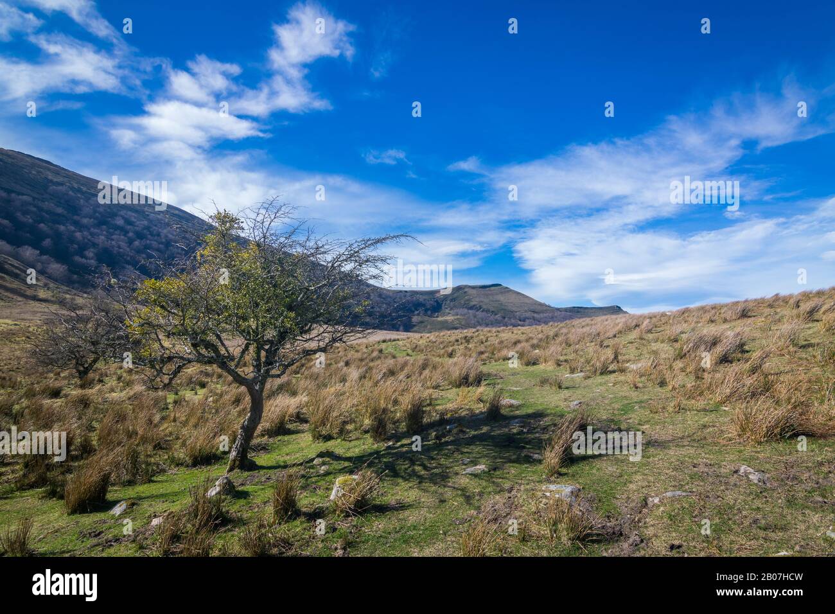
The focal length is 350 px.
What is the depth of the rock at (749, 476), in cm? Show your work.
Edges: (735, 470), (768, 483)
Actual span ≈ 40.4 cm
Apparent span = √((768 − 735)² + (483 − 470)²) = 35 px
Distance = focal length × actual span / apparent span = 350 × 40.4 / 35 = 404.0 cm
